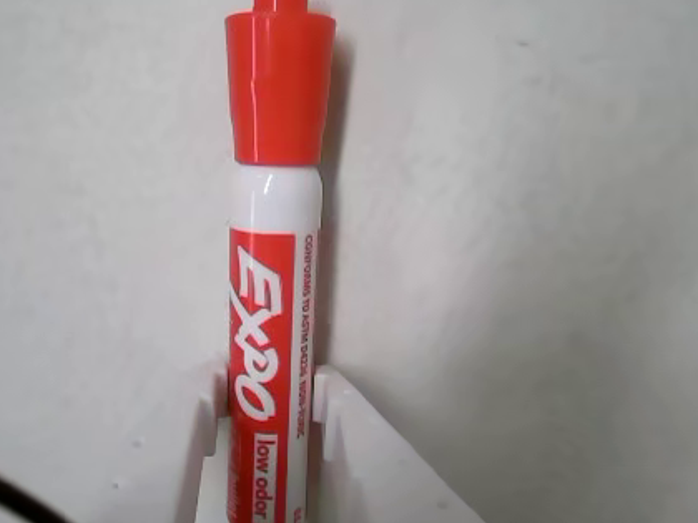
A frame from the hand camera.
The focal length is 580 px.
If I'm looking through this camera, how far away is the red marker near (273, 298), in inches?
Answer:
5.0 inches
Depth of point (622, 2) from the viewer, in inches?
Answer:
4.9 inches
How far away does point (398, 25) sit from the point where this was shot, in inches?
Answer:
5.0 inches
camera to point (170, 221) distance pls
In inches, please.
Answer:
5.4 inches
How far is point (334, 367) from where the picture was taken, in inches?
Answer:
5.7 inches
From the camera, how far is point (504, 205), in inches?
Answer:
5.3 inches
